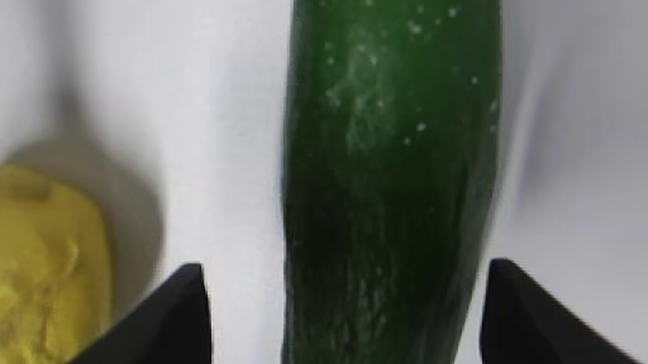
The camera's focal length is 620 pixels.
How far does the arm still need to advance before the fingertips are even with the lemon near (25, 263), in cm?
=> That'd be 1.0 cm.
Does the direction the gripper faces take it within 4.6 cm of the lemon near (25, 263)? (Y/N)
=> N
